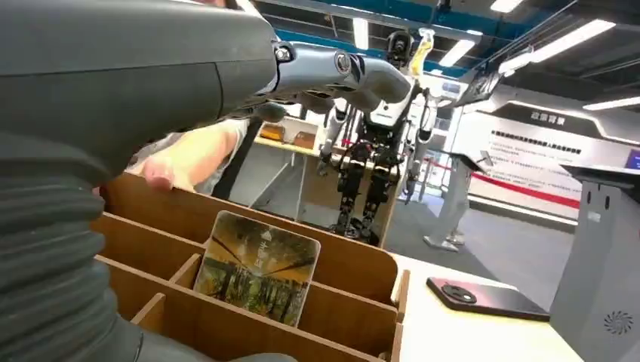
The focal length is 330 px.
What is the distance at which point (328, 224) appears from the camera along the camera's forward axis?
2.902 m

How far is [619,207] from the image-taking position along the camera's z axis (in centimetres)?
107.1

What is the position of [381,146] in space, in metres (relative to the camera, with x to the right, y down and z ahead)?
(0.401, -0.234, 2.079)

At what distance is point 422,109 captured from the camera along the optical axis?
2.018m

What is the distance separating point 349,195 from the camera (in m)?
2.181

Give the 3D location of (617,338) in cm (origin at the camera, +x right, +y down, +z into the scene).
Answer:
(101.9, 52.6, 111.4)

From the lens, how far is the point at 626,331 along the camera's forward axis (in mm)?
1107

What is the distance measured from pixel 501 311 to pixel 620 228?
98.7 centimetres

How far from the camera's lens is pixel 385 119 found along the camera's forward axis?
1965mm

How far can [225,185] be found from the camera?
902 millimetres

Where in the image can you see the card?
[258, 267]

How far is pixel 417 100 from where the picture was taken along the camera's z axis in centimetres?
204.5
